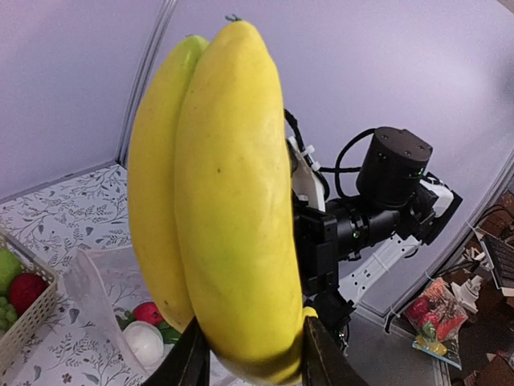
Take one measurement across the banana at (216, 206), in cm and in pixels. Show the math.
Real span ≈ 3.1 cm
Endpoints: (175, 210), (291, 199)
Span in pixels = √((291 - 175)² + (210 - 199)²) = 117 px
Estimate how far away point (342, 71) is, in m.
0.581
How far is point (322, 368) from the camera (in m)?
0.062
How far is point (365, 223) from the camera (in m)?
0.248
